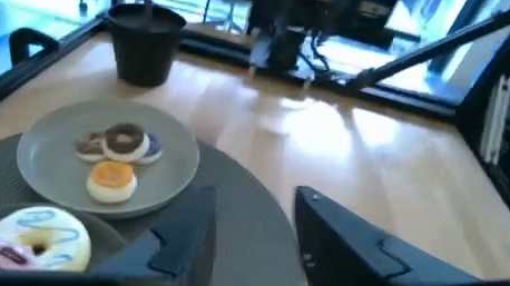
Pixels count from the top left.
To reach the cream donut @ (42, 227), which way would the chocolate donut @ (127, 143) need to slide across the image, right or left?
A) left
B) right
=> A
Does the chocolate donut @ (127, 143) have a width below 4 inches?
A) Yes
B) No
=> A
Toward the plate @ (55, 171) in the image: is the cream donut @ (42, 227) moved up or down?
A) down
B) up
=> B
Express, in the camera's frame, the shift needed to bring the plate @ (55, 171) to the location of the chocolate donut @ (127, 143): left/right, up/down, forward/back.
A) left 3 inches; down 1 inch; forward 0 inches
B) right 3 inches; up 1 inch; forward 0 inches
C) right 3 inches; down 1 inch; forward 0 inches
D) left 3 inches; up 1 inch; forward 0 inches
=> B
